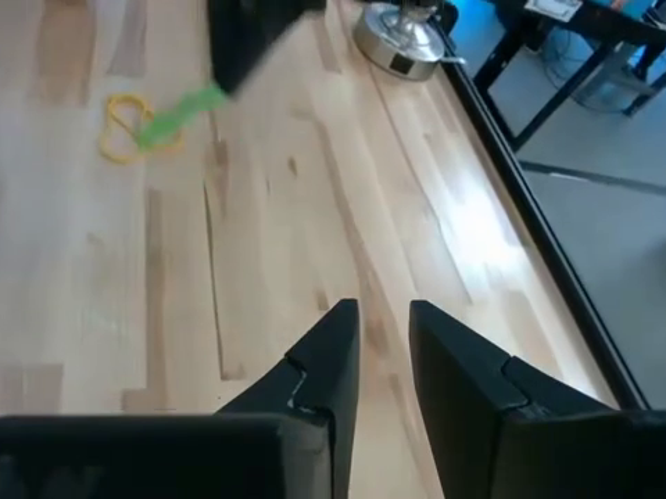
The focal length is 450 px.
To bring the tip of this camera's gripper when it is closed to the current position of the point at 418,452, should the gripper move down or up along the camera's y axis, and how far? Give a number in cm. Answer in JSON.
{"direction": "down", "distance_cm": 12.5}

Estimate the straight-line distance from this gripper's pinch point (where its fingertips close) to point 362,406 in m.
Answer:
0.23

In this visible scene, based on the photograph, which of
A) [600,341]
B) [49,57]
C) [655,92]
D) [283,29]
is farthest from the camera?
[655,92]

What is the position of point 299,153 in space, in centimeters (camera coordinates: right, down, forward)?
(-3.3, -9.4, 44.3)

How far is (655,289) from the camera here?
6.951ft

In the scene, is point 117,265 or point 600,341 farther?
point 600,341

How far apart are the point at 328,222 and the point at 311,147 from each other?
0.09 metres

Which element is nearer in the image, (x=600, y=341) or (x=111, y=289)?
(x=111, y=289)

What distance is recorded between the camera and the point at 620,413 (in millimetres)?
35

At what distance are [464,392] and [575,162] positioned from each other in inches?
112.43

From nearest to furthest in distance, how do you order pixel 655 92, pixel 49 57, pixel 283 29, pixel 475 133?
pixel 283 29
pixel 49 57
pixel 475 133
pixel 655 92

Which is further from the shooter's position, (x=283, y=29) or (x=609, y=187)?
(x=609, y=187)

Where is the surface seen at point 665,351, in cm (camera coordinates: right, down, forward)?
(142.8, 43.8, 187.4)

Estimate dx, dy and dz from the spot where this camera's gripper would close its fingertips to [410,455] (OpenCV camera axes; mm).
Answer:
(39, 125, 204)

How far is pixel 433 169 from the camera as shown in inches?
20.15

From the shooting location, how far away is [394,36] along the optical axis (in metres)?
0.59

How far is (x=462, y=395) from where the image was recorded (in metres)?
0.07

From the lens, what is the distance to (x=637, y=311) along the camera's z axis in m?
1.96

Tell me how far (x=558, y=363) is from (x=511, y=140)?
1.70m

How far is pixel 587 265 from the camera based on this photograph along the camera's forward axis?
79.11 inches

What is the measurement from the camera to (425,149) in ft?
1.74

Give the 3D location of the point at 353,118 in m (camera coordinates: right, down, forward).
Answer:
(0.023, -0.148, 0.509)

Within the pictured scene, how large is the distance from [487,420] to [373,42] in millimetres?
601

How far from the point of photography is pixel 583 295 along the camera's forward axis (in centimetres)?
45.6

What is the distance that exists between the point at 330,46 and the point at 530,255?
0.36 m

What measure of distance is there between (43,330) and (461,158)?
456mm

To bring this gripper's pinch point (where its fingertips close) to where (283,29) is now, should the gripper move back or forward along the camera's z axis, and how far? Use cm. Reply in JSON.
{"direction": "forward", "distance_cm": 14.3}
